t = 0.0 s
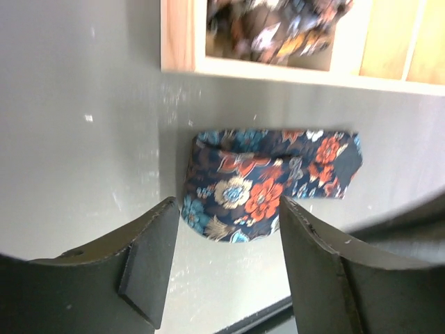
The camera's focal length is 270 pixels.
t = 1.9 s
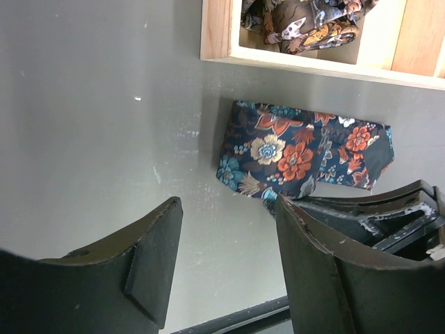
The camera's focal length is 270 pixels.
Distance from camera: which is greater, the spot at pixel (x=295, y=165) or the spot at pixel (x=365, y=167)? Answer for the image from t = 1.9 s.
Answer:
The spot at pixel (x=365, y=167)
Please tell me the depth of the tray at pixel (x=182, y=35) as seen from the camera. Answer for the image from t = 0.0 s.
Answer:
~5.9 inches
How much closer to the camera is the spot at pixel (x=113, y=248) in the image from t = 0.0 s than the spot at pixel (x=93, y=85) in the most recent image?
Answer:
4.0 inches
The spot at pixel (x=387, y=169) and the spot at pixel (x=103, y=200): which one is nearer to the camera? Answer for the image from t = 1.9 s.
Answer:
The spot at pixel (x=103, y=200)
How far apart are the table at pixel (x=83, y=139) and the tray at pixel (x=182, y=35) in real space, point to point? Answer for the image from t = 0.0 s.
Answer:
~3.5 inches
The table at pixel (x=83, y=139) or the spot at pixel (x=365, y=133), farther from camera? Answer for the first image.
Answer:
The spot at pixel (x=365, y=133)
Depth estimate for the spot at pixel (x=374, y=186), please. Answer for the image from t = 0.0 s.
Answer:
~15.3 inches
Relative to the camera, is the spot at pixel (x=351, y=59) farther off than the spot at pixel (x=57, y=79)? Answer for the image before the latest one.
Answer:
Yes
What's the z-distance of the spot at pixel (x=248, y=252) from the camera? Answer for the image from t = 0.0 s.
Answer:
~11.0 inches
